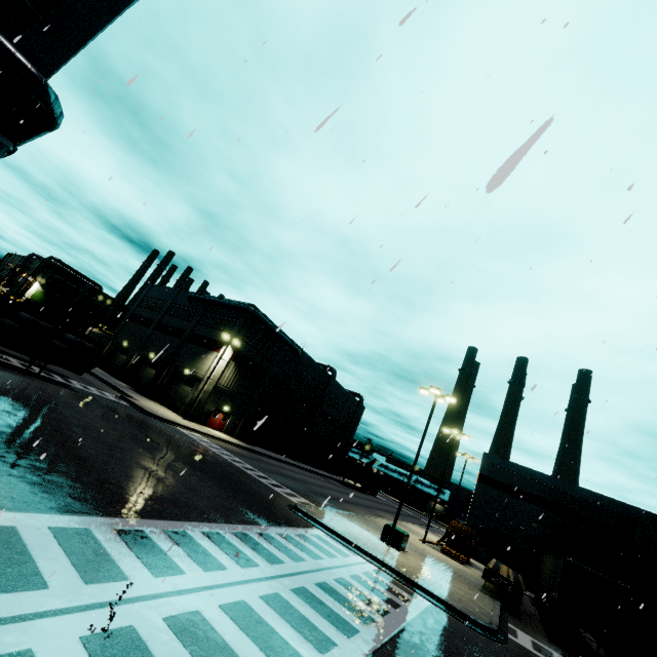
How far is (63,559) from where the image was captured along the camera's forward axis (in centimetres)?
579

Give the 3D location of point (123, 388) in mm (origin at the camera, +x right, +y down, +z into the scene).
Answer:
(-22755, 6673, 36500)

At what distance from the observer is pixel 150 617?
5430 millimetres

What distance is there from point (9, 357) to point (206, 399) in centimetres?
1749

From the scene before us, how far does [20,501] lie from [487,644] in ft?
50.2

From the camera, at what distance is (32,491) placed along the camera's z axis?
7504mm

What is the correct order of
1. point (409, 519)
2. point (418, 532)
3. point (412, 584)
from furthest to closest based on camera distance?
point (409, 519), point (418, 532), point (412, 584)

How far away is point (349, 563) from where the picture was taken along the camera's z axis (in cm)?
1360

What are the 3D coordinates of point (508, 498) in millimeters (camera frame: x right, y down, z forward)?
(19590, 18473, 35719)

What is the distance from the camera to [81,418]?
16078mm

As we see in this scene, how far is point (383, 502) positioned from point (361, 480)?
6.04 metres

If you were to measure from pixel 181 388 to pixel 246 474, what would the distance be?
2054cm

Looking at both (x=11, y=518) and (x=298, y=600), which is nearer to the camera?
(x=11, y=518)

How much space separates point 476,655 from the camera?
10.4m

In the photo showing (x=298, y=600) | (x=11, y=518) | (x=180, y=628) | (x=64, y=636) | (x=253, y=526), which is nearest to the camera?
(x=64, y=636)

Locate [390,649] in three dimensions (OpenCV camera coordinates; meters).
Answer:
(1.54, 7.98, 8.17)

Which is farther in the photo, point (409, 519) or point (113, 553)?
point (409, 519)

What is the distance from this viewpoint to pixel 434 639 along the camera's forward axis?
1009cm

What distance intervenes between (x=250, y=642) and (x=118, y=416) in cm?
1925

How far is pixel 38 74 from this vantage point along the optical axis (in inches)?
369

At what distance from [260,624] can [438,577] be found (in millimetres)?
15124

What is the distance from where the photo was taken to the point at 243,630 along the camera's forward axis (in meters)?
6.21
